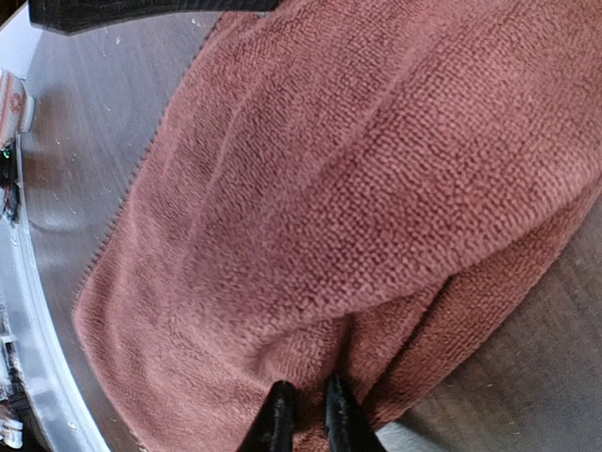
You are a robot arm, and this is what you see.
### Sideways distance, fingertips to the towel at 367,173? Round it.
1 cm right

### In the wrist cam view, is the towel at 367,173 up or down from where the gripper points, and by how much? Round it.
7 cm up

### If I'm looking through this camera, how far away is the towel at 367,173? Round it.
about 7 cm

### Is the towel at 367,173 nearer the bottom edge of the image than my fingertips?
no

